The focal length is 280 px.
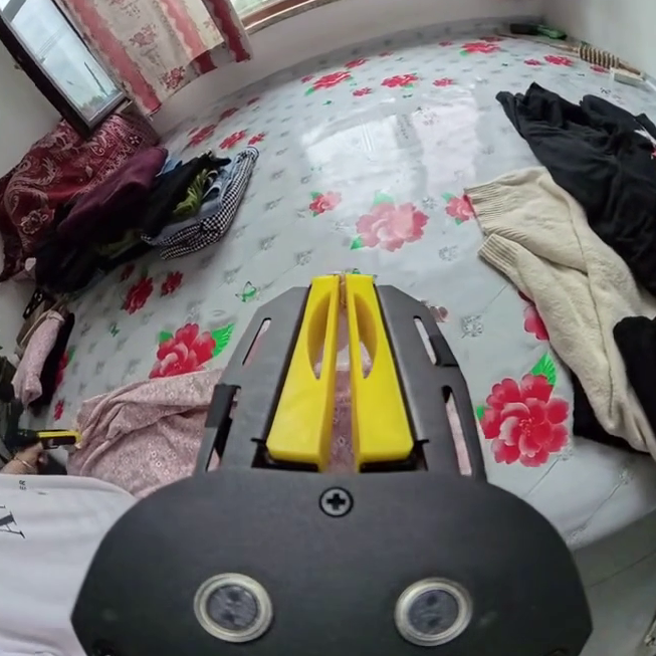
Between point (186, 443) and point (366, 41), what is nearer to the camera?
point (186, 443)

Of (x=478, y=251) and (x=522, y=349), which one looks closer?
(x=522, y=349)

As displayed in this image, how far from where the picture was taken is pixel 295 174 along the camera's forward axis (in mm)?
678

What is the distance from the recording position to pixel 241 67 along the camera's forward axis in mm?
1061

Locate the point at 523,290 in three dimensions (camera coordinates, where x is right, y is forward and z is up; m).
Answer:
(0.293, 0.360, 0.046)

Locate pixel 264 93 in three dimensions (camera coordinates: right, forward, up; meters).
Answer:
(-0.333, 1.101, 1.183)

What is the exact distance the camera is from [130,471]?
46.5cm

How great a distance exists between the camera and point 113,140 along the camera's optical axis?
1.123 metres

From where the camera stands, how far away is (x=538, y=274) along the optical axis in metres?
0.329

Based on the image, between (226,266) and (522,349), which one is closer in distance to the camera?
(522,349)

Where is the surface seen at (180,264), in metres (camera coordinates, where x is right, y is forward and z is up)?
(-0.404, 0.694, 0.162)

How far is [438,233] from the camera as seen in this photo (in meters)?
0.460

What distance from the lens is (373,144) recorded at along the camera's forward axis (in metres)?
0.627

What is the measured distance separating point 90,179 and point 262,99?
1.028 meters

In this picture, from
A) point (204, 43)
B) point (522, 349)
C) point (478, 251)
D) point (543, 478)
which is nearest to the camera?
point (543, 478)

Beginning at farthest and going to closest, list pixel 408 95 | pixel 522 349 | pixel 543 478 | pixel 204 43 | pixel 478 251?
pixel 204 43
pixel 408 95
pixel 478 251
pixel 522 349
pixel 543 478

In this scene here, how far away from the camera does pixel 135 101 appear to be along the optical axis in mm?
1107

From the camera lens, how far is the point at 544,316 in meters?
0.324

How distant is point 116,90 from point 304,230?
6.304 feet

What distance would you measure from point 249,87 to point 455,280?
157.4 centimetres

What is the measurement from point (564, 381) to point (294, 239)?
54.6 cm

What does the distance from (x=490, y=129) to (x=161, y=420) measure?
98.8 cm

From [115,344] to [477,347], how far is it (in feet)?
2.847
